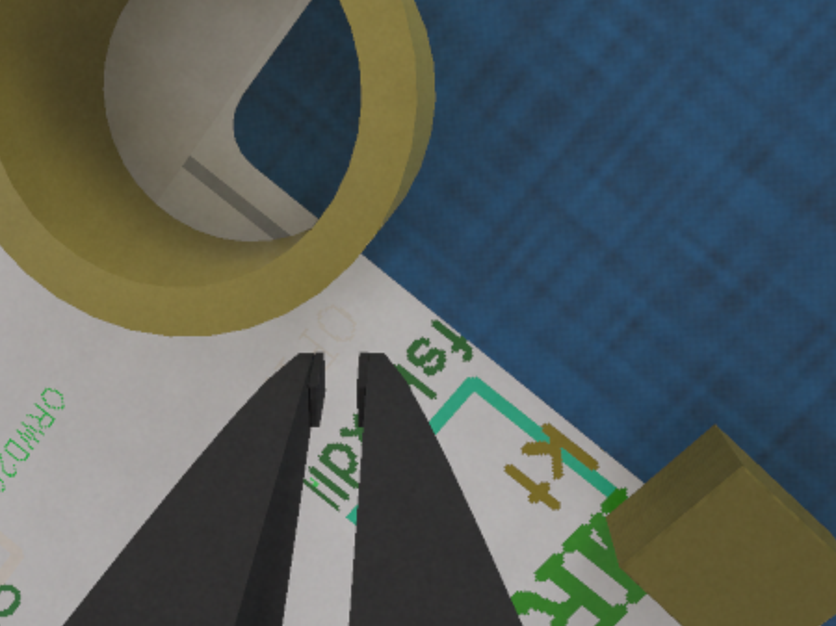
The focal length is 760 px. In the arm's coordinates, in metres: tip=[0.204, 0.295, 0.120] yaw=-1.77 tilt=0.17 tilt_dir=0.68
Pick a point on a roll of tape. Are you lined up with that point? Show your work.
Roll of tape: pixel (54, 52)
Spot straight below the gripper: (371, 317)
Offset right in the image ≈ -0.069 m
Offset up in the image ≈ 0.067 m
Image right, in the arm's axes = (cos(yaw), sin(yaw)) = (cos(-1.77), sin(-1.77)) = (-0.198, -0.980)
Image up, in the arm's axes = (-sin(yaw), cos(yaw)) = (0.980, -0.198)
Move = offset right * image right + offset up * image up = -0.069 * (-0.198, -0.980) + 0.067 * (0.980, -0.198) = (0.079, 0.054) m
Target = tip + move = (0.204, 0.295) + (0.079, 0.054) = (0.283, 0.349) m
Length of the move = sqrt(0.079^2 + 0.054^2) = 0.096 m
Lined up (within 0.02 m)? 0.096 >= 0.02, so no
